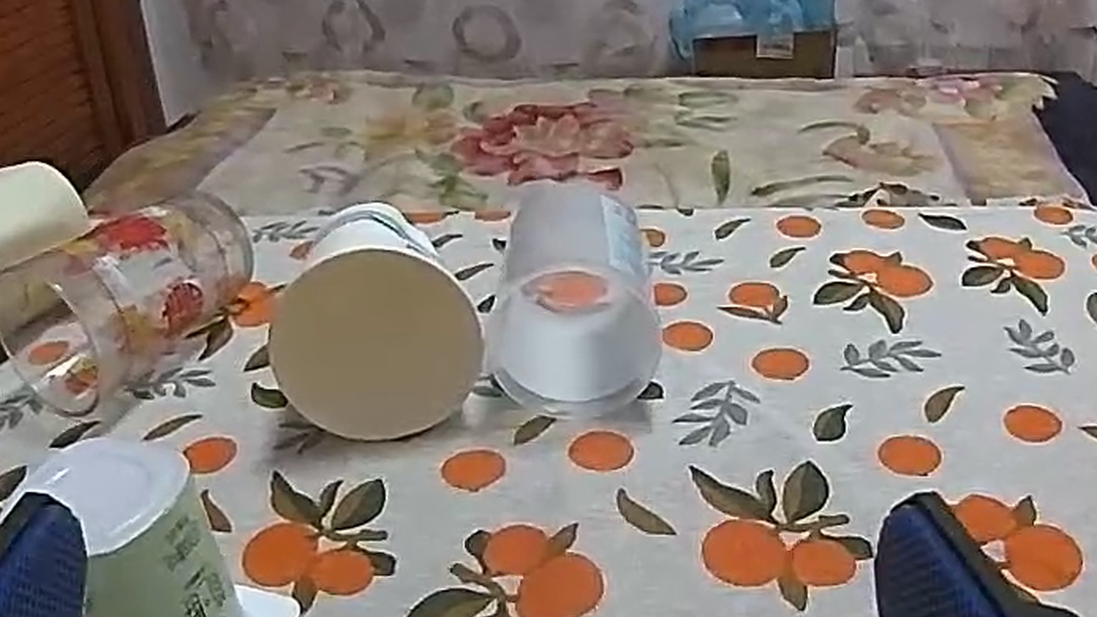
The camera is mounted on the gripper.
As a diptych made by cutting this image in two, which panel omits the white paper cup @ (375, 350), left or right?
right
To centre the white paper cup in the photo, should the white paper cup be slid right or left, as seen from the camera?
right
